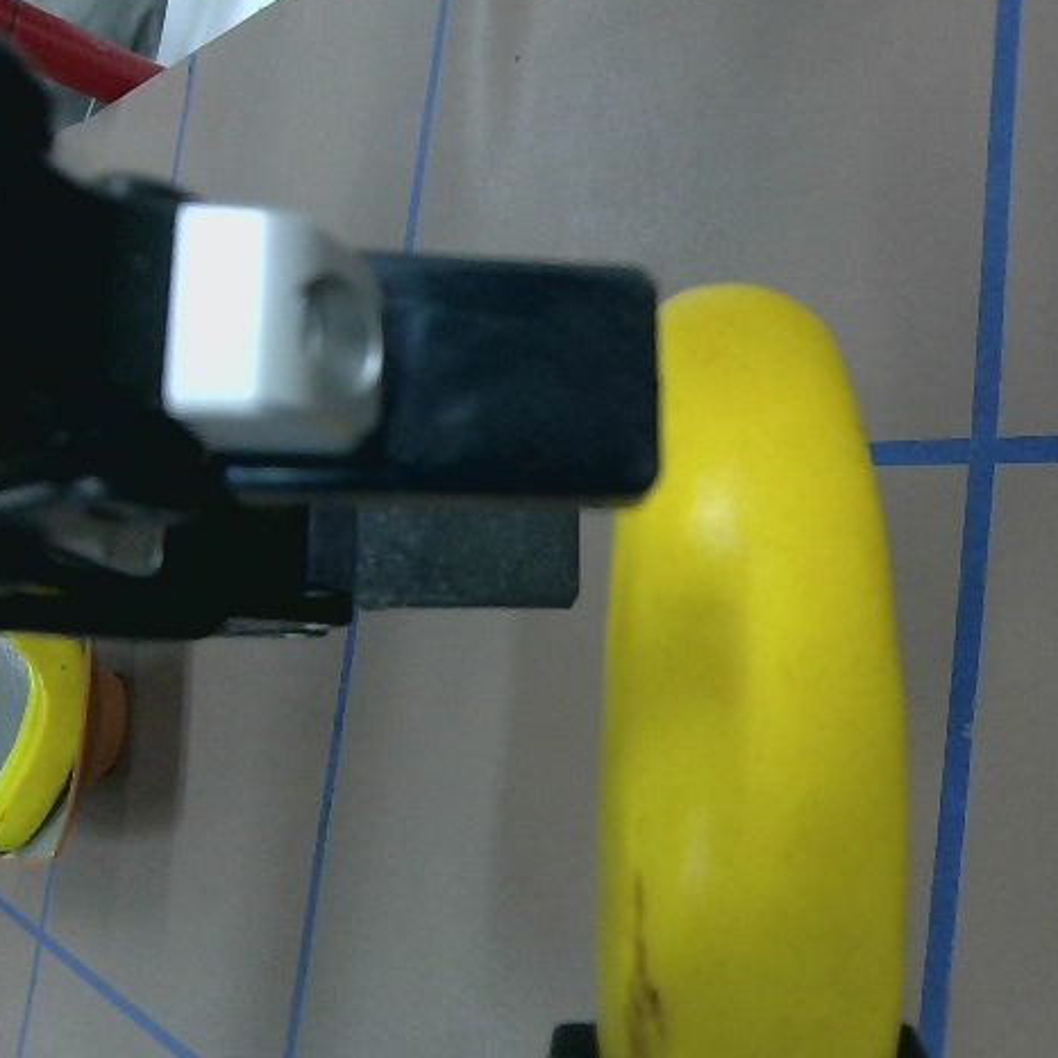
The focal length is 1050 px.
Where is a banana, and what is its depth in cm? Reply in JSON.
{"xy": [750, 927], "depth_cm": 12.4}
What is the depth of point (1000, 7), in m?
0.419
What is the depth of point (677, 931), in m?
0.125
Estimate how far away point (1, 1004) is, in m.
0.932
